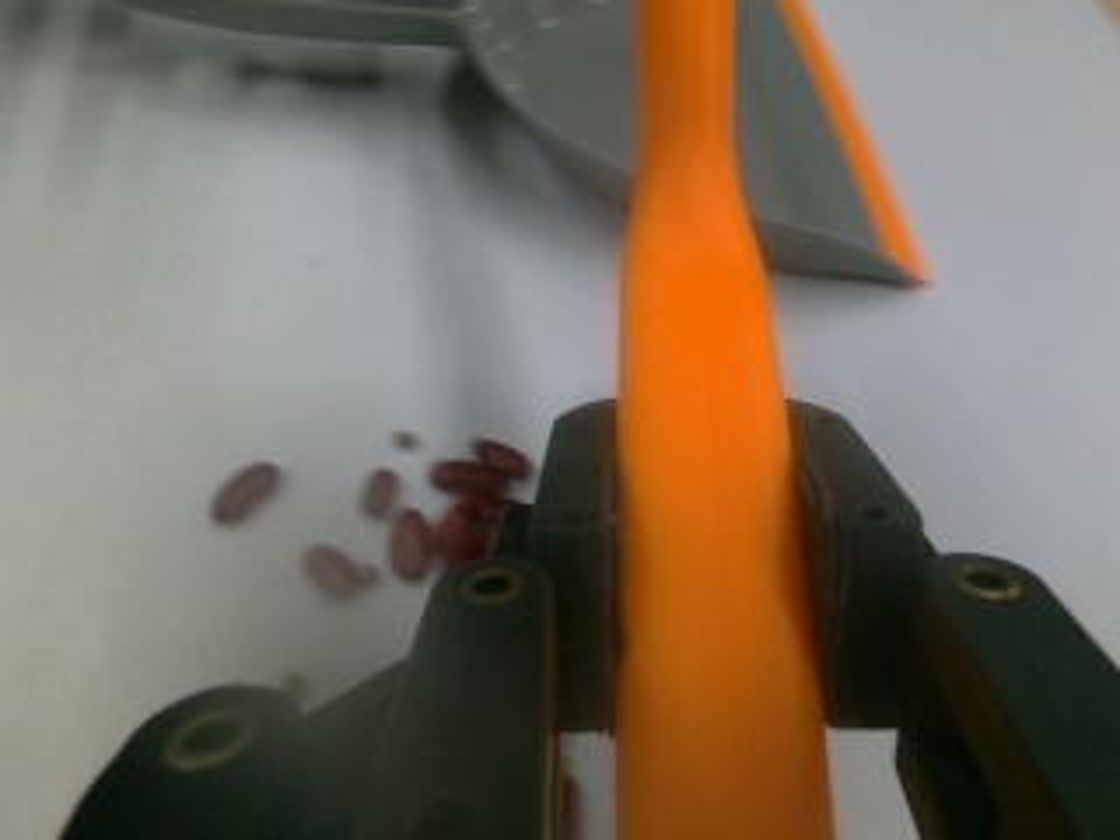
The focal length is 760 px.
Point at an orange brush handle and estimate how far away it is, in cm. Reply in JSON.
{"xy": [712, 526], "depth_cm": 8.1}
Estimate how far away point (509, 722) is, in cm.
5.3
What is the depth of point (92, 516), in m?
0.166
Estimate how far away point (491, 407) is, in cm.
19.9
